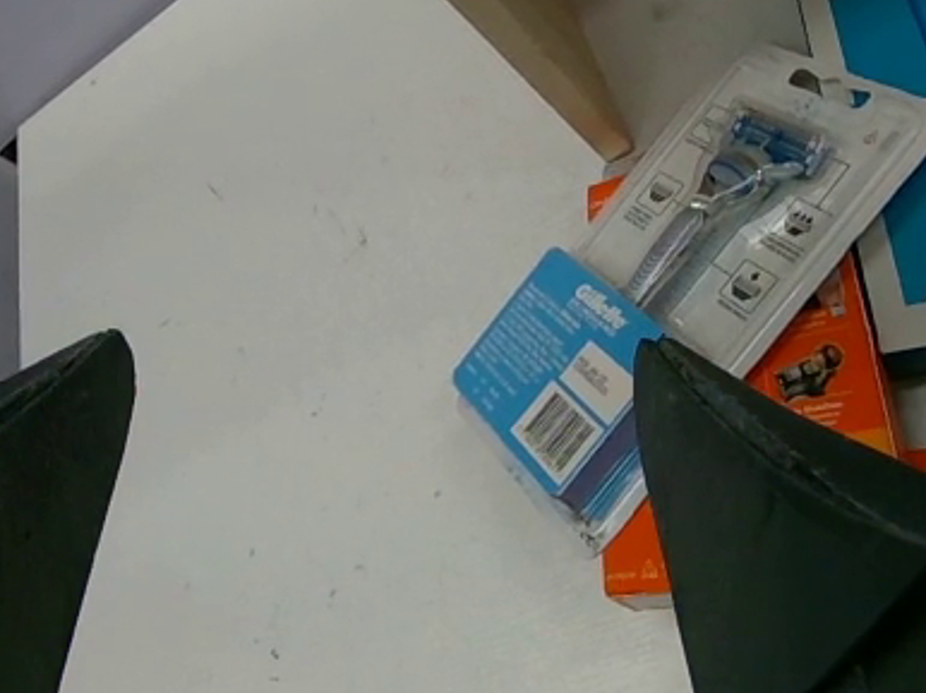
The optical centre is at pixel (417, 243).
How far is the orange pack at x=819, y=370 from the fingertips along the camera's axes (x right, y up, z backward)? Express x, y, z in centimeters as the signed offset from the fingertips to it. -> (13.8, -2.5, -16.1)
